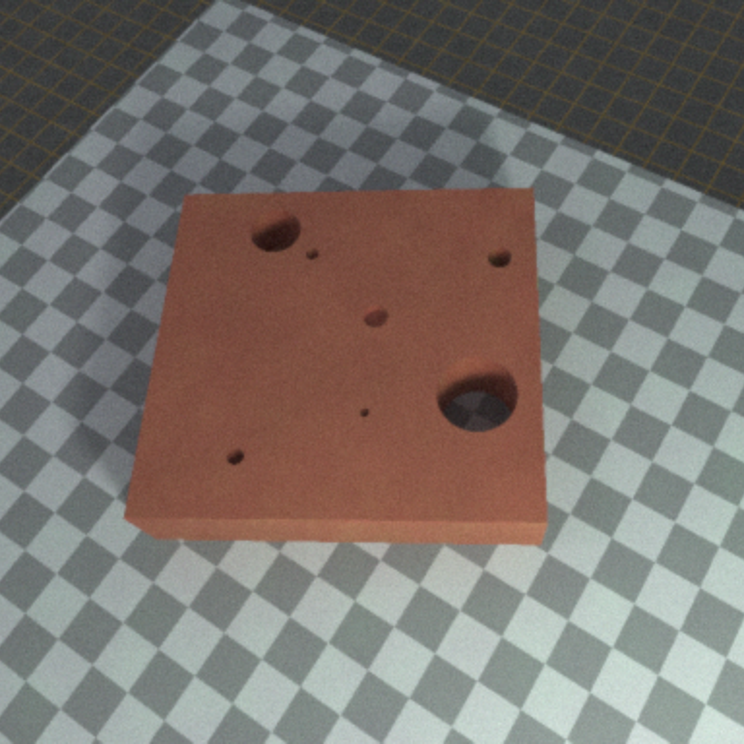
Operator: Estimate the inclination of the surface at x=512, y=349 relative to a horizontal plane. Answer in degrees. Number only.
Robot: 0
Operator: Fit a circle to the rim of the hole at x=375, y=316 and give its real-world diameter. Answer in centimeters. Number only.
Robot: 1.4
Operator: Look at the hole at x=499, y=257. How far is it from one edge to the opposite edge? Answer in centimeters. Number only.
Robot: 1.3
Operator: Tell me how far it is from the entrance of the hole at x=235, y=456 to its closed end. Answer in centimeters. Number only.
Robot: 1.1
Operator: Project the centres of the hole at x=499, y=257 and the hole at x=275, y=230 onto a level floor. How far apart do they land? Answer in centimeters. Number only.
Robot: 13.1
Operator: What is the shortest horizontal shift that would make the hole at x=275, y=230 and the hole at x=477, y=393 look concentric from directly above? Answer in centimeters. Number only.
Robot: 15.6
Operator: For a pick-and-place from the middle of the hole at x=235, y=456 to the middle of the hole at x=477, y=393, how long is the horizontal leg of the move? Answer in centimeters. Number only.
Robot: 12.7
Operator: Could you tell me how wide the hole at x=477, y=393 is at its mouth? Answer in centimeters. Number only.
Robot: 4.2
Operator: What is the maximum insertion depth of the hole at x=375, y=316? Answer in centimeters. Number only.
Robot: 0.5
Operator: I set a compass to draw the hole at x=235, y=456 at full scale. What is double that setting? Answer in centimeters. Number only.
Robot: 0.9
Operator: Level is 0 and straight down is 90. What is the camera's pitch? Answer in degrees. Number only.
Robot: 64
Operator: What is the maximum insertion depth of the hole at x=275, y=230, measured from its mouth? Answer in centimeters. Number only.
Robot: 3.4
